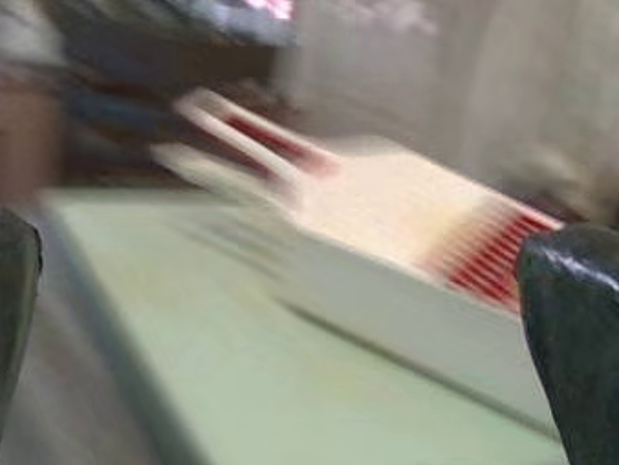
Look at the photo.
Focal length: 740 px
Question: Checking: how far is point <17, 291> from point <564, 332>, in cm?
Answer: 7 centimeters

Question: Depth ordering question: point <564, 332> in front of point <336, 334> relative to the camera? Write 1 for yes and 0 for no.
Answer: 1

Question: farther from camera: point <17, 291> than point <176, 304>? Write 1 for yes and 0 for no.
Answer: 0

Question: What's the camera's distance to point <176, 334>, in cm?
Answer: 35 centimeters

